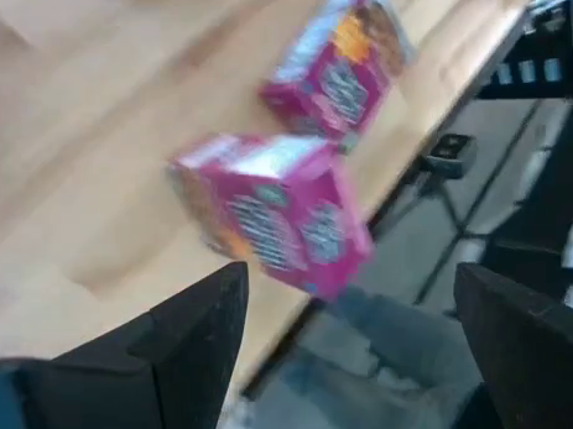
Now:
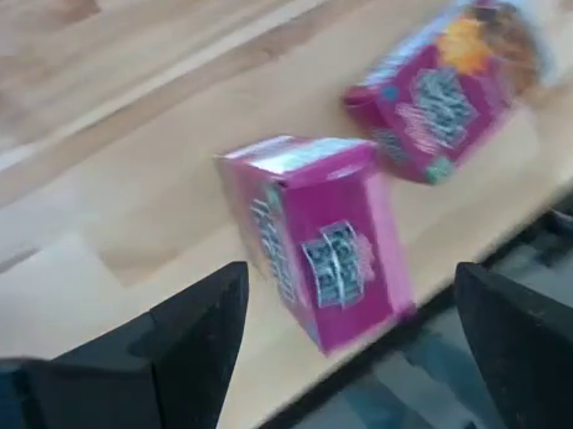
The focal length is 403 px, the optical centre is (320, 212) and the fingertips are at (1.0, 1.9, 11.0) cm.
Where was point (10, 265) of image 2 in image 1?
out of view
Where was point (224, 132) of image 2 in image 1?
[168, 140]
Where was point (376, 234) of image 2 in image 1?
[344, 206]
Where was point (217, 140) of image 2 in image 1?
[163, 148]
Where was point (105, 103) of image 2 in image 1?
[57, 136]
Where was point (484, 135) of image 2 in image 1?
[375, 108]
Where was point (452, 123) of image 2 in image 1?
[352, 103]
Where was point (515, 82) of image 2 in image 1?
[389, 62]
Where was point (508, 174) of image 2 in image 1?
[390, 134]
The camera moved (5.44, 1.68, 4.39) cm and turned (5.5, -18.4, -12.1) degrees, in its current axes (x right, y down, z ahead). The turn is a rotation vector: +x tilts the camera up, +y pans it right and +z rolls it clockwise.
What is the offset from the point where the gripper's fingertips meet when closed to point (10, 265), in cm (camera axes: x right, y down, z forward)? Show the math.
Match in image 1: out of view, so can't triangulate
Depth by eye: about 21.2 cm
Right of the camera: about -16.6 cm
Down from the camera: about 2.8 cm
From the fingertips = (right, down, depth) - fingertips = (-16.6, 2.8, 21.2) - (1.0, 1.9, 11.0) = (-17.6, 0.9, 10.2) cm
Is that point where the fingertips would close? no
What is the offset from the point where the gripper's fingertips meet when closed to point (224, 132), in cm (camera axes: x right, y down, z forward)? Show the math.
Match in image 1: (168, 140)
Lens distortion: small
Without the rotation = (168, 140) rotated by (-5.5, 18.4, 12.1) degrees = (317, 168)
Shift in x = 317 - 224 = 93 px
Pixels from centre = 317 - 320 = -3 px
Depth = (focal length * move right - pixels from centre * move ahead) / shift = (403 * 5.44 - (-3) * 4.39) / 93 = (2192.32 - (-13.17)) / 93 = 2205.49 / 93 = 23.7 cm
Right of the camera = (x - centre x) * depth / focal length = (224 - 320) * 23.7 / 403 = -5.6 cm
Down from the camera = (y - centre y) * depth / focal length = (132 - 212) * 23.7 / 403 = -4.7 cm
From the fingertips = (right, down, depth) - fingertips = (-5.6, -4.7, 23.7) - (1.0, 1.9, 11.0) = (-6.6, -6.6, 12.7) cm
Is that point where the fingertips would close? no
